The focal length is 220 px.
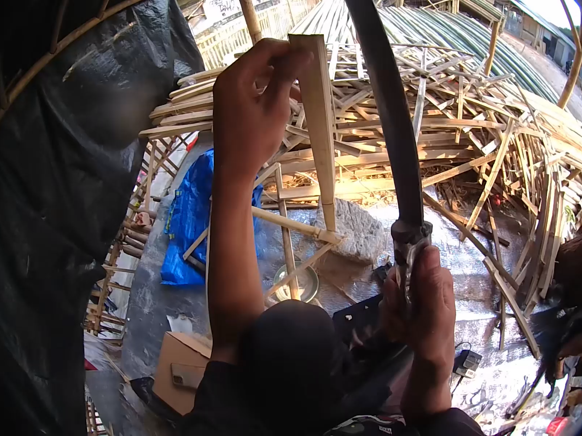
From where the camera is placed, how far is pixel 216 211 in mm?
202

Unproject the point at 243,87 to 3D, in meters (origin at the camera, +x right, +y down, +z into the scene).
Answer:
(-0.038, -0.102, 0.151)

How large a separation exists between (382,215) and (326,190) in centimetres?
39.4

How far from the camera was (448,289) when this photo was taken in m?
0.158

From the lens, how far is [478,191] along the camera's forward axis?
0.655 metres

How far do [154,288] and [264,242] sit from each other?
19.73 inches

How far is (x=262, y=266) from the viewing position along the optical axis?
70.0 centimetres

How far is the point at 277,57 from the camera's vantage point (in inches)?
5.90

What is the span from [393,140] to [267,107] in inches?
3.99

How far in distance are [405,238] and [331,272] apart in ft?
1.680

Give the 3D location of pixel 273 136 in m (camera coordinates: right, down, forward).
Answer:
(-0.015, -0.066, 0.173)

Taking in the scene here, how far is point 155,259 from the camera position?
822 millimetres

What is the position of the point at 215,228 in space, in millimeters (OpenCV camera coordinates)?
(-74, 10, 209)

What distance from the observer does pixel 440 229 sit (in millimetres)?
617

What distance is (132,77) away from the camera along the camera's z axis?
883 millimetres

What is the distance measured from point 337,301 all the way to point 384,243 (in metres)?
0.226

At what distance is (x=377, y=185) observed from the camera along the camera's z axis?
2.473ft
